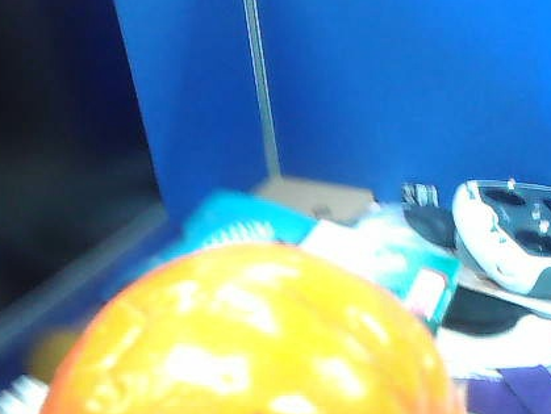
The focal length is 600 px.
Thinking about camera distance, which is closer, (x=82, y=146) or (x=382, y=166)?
(x=82, y=146)

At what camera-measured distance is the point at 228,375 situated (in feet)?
0.23

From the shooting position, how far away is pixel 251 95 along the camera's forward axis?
31.73 inches

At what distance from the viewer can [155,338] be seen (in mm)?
78

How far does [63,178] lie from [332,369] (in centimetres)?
39.0

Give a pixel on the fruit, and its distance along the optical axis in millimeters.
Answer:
[242,405], 69 millimeters

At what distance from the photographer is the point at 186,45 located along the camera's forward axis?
0.68 m

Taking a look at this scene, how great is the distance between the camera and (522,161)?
25.39 inches

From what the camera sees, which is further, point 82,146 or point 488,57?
point 488,57

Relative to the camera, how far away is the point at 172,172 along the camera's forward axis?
2.288ft

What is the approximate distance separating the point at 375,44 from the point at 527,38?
17.0 centimetres

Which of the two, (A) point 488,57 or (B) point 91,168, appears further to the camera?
(A) point 488,57

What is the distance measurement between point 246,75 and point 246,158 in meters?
0.11

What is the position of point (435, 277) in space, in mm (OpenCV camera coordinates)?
(143, 64, 525)

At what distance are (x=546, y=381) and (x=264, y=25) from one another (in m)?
0.53

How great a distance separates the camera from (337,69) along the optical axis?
73.3 centimetres

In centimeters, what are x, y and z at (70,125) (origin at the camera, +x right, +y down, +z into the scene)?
(-14.2, -5.6, 42.7)

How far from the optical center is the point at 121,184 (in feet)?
1.57
